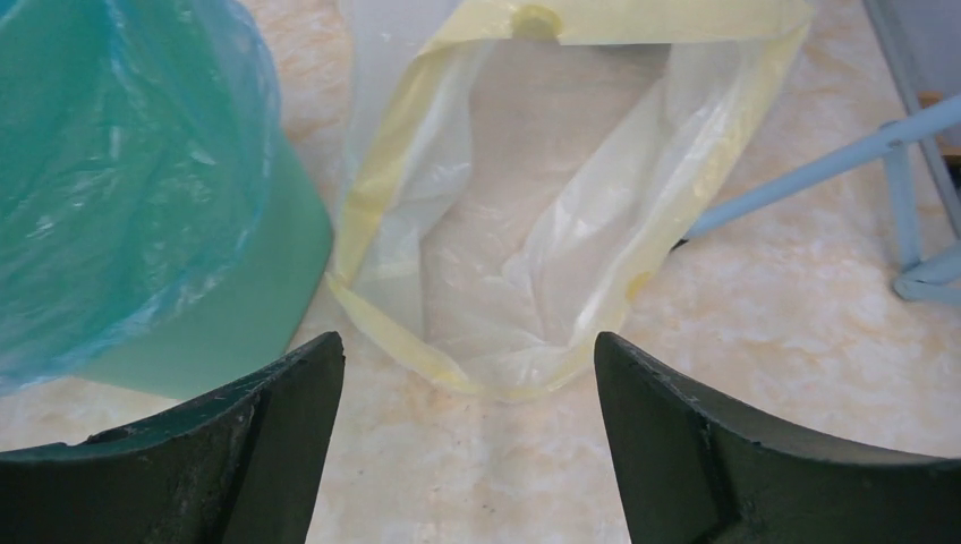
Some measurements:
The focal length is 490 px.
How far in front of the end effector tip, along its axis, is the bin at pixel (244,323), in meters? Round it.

0.10 m

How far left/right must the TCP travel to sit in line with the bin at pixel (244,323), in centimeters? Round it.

Left by 15 cm

